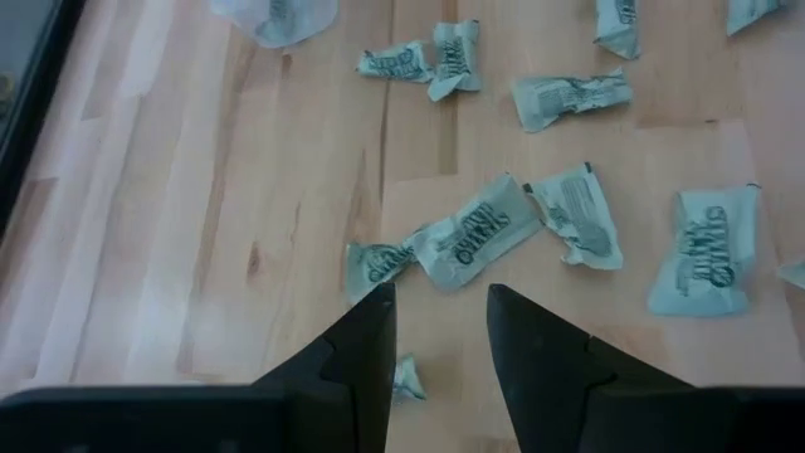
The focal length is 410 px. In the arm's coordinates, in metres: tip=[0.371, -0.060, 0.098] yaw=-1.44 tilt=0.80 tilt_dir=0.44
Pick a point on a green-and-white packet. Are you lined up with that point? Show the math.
Green-and-white packet: pixel (569, 194)
Where the gripper would land if lowered vertically: (487, 345)
Gap right in the image ≈ 0.045 m
Gap up in the image ≈ 0.065 m
Image right, in the arm's axes = (cos(yaw), sin(yaw)) = (cos(-1.44), sin(-1.44)) = (0.130, -0.991)
Image up, in the arm's axes = (-sin(yaw), cos(yaw)) = (0.991, 0.130)
Move = gap right × image right + gap up × image up = 0.045 × (0.130, -0.991) + 0.065 × (0.991, 0.130) = (0.070, -0.036) m
New position = tip + move = (0.371, -0.060) + (0.070, -0.036) = (0.441, -0.096) m
Distance to move = √(0.070² + (-0.036)²) = 0.079 m
Lined up (within 0.02 m)? 0.079 ≥ 0.02, so no
